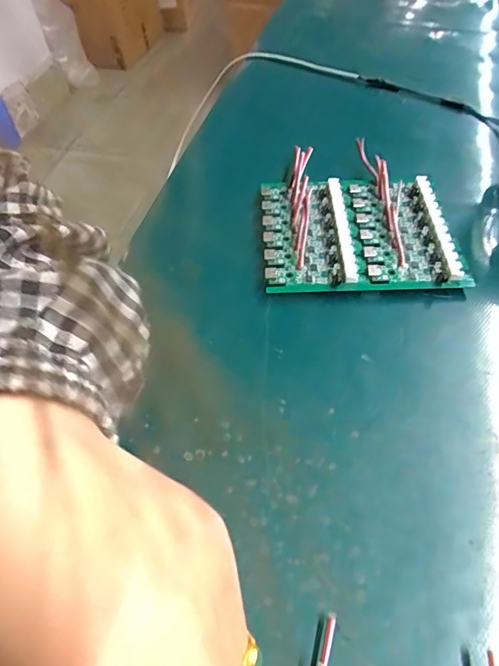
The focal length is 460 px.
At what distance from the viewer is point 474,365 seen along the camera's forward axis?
25.1 cm

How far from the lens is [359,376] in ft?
0.830

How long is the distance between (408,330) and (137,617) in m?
0.212

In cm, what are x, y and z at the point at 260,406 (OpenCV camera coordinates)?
(0.6, 3.9, 24.5)

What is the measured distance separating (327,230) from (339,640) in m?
0.227

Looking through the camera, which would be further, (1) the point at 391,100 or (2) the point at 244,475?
(1) the point at 391,100

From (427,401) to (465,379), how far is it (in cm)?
2.5

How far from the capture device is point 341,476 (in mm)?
221

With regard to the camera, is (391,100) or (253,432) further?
(391,100)

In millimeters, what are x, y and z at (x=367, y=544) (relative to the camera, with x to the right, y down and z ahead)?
(52, 93, 202)

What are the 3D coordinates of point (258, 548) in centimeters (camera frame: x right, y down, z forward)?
(0.4, 9.5, 20.3)

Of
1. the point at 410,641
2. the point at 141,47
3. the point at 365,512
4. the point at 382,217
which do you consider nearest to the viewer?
the point at 410,641

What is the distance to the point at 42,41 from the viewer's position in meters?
1.847

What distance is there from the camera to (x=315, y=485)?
0.719 feet

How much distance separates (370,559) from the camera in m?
0.199

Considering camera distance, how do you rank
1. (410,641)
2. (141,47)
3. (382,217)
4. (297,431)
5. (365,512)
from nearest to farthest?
(410,641) < (365,512) < (297,431) < (382,217) < (141,47)

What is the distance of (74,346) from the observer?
0.181 meters

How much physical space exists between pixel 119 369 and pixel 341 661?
0.478ft

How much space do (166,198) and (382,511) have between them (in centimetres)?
53.5

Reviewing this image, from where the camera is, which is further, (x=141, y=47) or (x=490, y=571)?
(x=141, y=47)

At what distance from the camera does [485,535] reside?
0.202 metres

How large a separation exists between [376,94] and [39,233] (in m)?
0.347

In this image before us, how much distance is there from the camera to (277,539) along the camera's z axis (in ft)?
0.672
